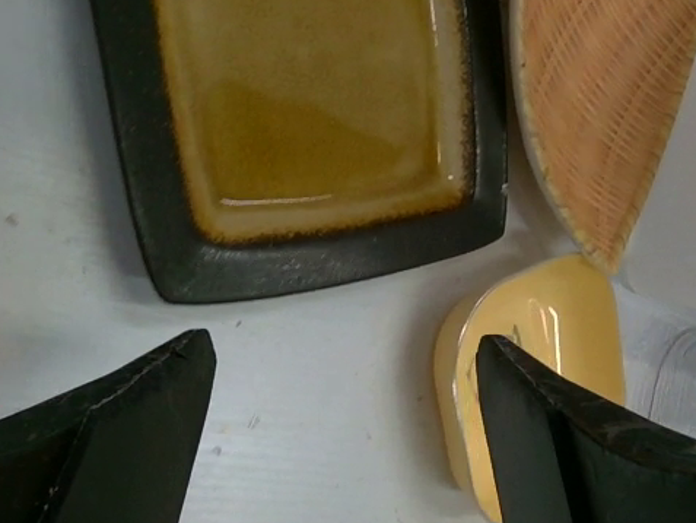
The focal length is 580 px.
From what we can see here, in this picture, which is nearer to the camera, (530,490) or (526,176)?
(530,490)

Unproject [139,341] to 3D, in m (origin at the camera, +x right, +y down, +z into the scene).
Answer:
(-0.082, 0.031, 0.227)

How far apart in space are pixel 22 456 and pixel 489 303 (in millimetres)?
274

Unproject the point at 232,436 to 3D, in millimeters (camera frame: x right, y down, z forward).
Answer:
(-50, 76, 250)

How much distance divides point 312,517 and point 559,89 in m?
0.289

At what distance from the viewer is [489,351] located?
13.3 centimetres

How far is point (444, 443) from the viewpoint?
12.62 inches

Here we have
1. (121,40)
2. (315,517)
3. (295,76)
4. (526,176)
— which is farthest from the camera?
(526,176)

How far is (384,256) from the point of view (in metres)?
0.267

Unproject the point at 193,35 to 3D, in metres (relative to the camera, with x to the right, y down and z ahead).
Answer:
(-0.060, -0.088, 0.226)

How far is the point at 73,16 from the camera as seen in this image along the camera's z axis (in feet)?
0.692

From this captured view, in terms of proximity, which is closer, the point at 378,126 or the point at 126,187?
the point at 126,187

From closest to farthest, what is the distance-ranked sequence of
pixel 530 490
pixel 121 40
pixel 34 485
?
pixel 34 485, pixel 530 490, pixel 121 40

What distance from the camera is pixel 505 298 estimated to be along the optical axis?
0.326 m

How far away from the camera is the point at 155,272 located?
20.7 cm

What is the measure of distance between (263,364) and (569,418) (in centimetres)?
18.6

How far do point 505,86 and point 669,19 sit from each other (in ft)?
0.561

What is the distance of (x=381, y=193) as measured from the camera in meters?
0.279

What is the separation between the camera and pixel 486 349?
0.449 feet

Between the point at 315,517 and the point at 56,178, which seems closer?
the point at 56,178

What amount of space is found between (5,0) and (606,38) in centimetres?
34.6

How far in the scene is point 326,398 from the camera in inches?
10.86

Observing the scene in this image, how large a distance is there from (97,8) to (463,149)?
0.181 metres
